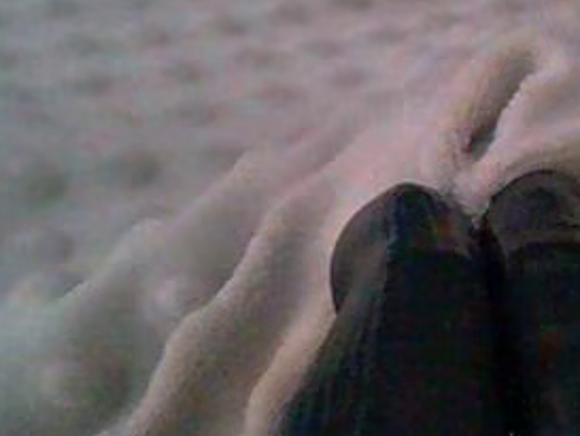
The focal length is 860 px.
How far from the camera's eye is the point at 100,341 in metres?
0.112

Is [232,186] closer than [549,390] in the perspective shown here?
No

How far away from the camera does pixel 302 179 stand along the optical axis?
5.11 inches

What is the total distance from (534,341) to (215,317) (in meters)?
0.050

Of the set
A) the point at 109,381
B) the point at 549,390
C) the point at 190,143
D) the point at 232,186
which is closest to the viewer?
the point at 549,390

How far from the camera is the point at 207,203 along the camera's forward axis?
129 millimetres

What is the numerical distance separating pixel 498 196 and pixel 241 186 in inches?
2.11

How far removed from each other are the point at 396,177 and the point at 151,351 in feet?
0.125

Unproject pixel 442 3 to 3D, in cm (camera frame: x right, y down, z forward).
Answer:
(4.0, -5.6, 21.7)

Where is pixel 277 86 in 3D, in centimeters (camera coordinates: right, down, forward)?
(-0.3, -2.9, 19.2)

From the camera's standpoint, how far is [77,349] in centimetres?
11.1

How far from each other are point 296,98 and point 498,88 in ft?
0.268

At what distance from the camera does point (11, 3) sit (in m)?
0.221

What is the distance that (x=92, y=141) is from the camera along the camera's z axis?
173 millimetres

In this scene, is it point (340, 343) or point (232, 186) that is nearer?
point (340, 343)

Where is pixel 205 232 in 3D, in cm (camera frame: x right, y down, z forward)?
(-1.2, 0.2, 12.4)

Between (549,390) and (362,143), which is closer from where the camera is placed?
(549,390)

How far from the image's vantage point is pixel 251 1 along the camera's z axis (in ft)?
0.725

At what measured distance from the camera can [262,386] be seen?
0.104 metres

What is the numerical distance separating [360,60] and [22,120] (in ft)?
0.242

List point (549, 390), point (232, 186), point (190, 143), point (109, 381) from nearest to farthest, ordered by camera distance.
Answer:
point (549, 390), point (109, 381), point (232, 186), point (190, 143)

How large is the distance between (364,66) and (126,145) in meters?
0.057

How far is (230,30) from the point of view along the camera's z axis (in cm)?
21.1
